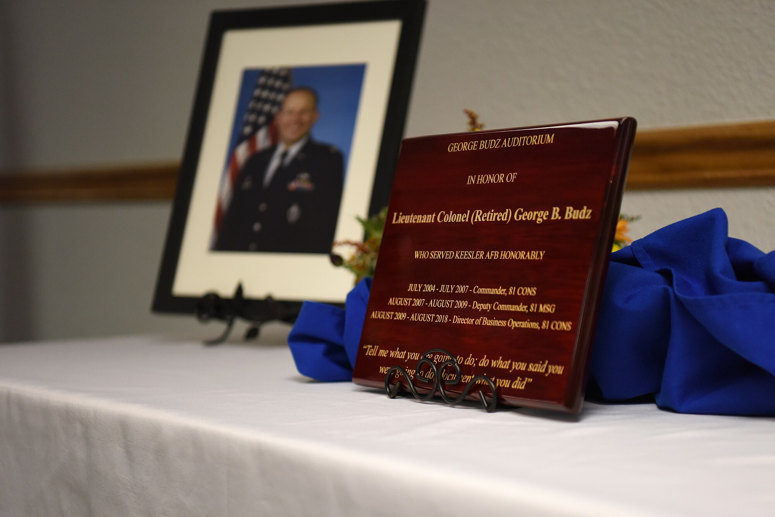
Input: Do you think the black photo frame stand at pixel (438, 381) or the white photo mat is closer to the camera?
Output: The black photo frame stand
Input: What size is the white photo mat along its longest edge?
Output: About 0.372 meters
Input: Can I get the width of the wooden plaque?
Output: About 0.194 meters
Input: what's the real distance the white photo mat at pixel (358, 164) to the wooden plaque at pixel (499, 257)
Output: About 0.424 meters
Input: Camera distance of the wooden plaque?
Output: About 0.807 meters
